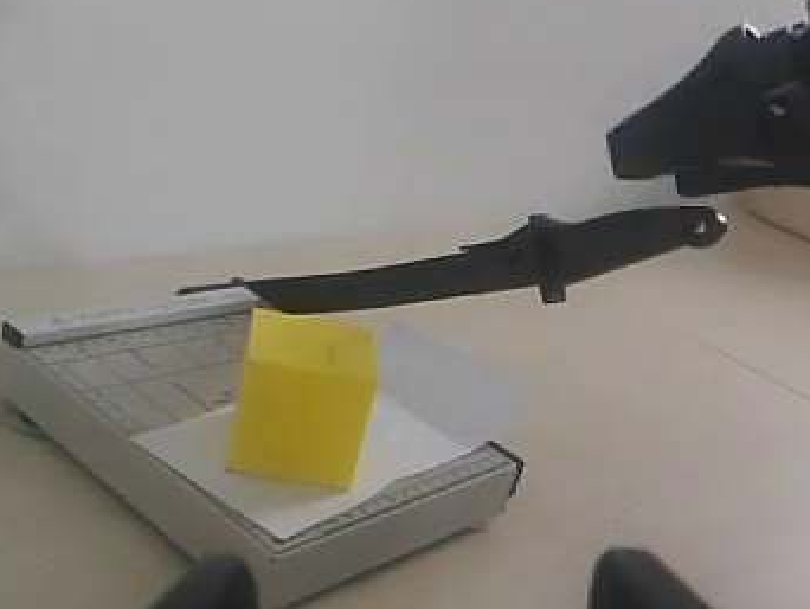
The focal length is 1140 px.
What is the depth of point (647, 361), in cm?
89.8
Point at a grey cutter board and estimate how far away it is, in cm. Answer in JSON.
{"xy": [105, 375], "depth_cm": 59.0}
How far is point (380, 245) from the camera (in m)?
0.98
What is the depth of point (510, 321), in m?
0.90
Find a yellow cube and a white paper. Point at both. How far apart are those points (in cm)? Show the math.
Yellow cube: pixel (309, 368), depth ≈ 51.7 cm
White paper: pixel (403, 446), depth ≈ 59.9 cm
Difference across the image ≈ 5.9 cm
Depth difference = 59.9 − 51.7 = 8.2 cm
Straight-line distance = √(difference across the image² + depth difference²) = √(5.9² + 8.2²) = 10.1 cm
